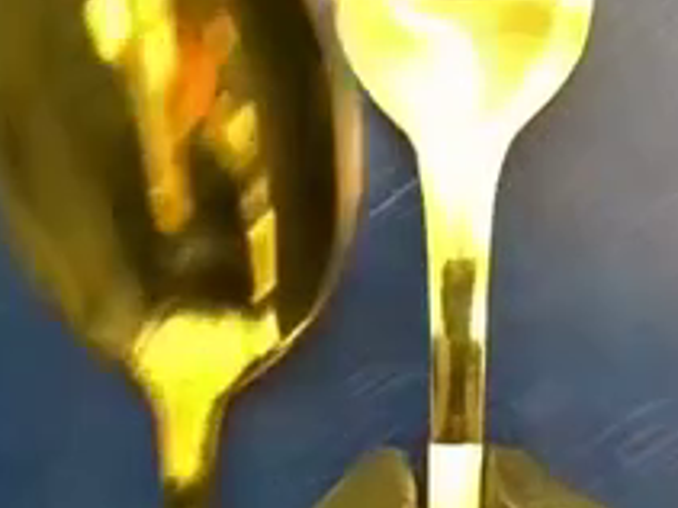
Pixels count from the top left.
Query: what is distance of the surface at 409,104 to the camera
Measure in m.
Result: ~0.104 m.
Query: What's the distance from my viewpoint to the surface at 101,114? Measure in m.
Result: ~0.104 m.
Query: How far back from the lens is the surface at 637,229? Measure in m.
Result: ~0.114 m.
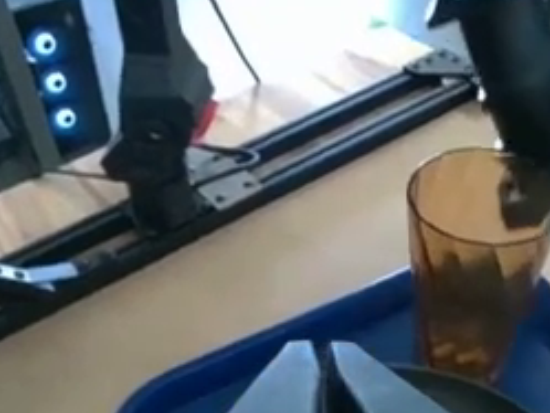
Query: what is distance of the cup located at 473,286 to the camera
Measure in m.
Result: ~0.438 m.
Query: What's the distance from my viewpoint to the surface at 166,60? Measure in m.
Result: ~0.539 m.
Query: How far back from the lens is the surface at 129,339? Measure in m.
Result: ~0.573 m.
